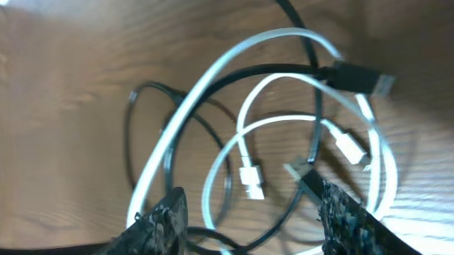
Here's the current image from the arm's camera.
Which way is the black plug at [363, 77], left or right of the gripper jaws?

Right.

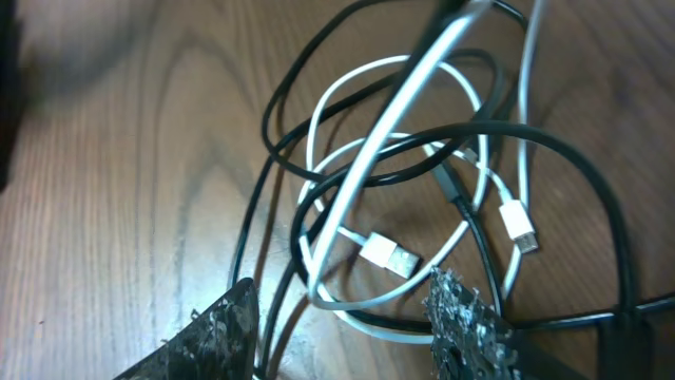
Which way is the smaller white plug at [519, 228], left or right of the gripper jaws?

Right.

